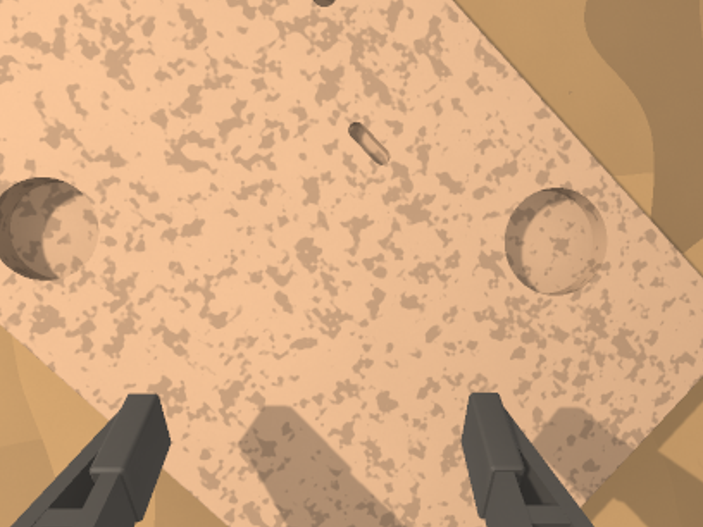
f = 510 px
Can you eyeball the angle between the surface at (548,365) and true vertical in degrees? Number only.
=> 90
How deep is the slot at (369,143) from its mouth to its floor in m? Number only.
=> 0.004
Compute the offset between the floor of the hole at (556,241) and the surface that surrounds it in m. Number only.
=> 0.007
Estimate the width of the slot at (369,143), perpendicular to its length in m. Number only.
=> 0.004
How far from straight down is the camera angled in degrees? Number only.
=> 5
